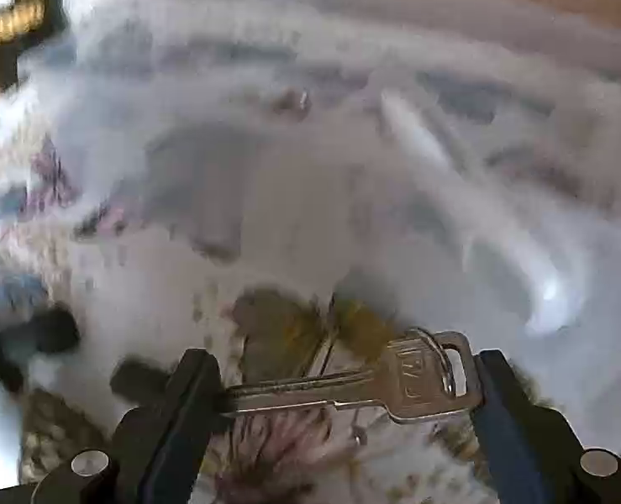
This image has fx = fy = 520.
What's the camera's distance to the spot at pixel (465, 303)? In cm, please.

~18.7 centimeters.

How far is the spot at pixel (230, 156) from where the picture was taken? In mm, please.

~250 millimeters.

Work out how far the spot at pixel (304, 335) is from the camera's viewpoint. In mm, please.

~180 millimeters.

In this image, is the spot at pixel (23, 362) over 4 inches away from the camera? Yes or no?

Yes.

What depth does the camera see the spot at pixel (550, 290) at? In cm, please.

~14.9 centimeters.

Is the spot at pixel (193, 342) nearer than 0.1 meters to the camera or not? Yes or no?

No.

